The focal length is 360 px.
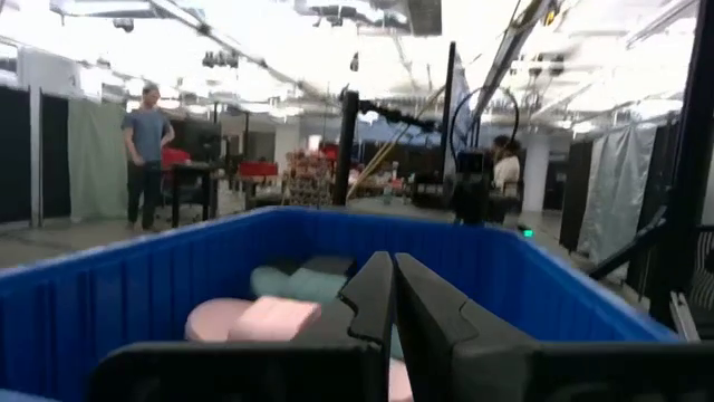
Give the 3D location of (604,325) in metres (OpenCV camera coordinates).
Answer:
(0.189, 0.093, 0.277)

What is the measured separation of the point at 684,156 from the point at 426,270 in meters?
0.754

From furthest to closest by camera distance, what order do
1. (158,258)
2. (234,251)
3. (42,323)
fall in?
(234,251) → (158,258) → (42,323)

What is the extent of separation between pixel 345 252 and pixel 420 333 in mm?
566

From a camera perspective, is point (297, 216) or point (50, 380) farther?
point (297, 216)

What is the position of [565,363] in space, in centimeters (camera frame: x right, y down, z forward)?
(2.0, 1.5, 3.5)

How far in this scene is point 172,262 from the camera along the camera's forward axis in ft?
1.366

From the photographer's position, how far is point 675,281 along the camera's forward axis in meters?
0.646

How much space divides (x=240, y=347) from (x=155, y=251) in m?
0.416

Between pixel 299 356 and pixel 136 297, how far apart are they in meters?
0.414

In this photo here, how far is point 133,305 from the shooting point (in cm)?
36.8

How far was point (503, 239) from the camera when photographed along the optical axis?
0.533 metres

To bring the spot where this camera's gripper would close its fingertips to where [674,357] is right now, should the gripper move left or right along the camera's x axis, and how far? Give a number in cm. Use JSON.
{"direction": "right", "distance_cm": 2.0}

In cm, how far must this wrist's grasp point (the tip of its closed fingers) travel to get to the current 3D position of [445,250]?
48.9

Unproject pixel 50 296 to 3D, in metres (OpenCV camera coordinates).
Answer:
(-0.251, 0.074, 0.290)

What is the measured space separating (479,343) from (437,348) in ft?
0.033

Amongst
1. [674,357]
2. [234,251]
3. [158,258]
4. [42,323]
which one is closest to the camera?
[674,357]

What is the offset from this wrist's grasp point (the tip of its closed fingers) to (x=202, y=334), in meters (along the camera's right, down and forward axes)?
(-0.155, 0.100, 0.220)

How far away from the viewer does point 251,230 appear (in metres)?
0.574

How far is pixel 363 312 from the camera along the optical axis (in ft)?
0.223

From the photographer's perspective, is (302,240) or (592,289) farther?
(302,240)

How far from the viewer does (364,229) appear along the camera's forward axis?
2.044ft

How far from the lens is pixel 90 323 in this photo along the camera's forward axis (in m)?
0.324

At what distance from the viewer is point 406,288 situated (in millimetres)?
85

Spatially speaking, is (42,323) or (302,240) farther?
(302,240)

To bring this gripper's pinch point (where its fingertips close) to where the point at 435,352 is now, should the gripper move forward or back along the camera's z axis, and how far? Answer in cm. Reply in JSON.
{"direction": "back", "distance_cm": 4.3}
